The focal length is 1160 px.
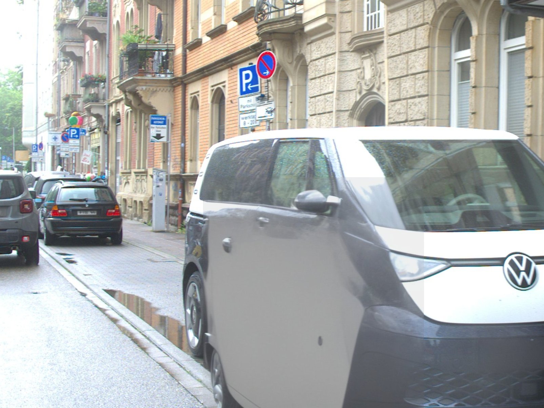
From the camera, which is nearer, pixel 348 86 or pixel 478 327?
pixel 478 327

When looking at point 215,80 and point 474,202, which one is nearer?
point 474,202

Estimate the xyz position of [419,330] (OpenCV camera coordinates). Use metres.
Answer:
(0.80, 0.69, 6.34)

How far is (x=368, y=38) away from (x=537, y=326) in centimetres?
1156

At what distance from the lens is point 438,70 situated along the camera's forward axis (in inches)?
598

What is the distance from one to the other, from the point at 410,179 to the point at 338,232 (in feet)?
6.40

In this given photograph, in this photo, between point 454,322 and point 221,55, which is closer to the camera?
point 454,322

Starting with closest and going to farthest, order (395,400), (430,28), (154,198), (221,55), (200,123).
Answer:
(395,400) < (430,28) < (221,55) < (200,123) < (154,198)

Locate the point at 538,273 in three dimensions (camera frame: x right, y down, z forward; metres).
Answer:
(1.48, 0.39, 6.48)

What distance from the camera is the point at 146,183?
3924 cm

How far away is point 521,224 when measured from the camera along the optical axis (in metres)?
6.54

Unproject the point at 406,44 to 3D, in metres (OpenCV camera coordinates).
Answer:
(1.88, -2.22, 16.30)

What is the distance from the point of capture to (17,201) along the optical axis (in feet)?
63.4

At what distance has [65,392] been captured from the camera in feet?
28.1

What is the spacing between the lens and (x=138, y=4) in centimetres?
4233

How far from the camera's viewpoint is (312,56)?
21.1m

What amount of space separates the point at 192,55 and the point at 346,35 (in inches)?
522

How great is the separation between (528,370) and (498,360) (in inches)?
10.1

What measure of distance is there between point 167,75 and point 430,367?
28.5 metres

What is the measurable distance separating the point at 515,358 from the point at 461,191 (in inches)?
101

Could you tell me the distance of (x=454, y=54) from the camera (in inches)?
596

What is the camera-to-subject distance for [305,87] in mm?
21433

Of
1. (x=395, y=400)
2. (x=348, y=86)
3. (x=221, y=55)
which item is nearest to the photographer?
(x=395, y=400)
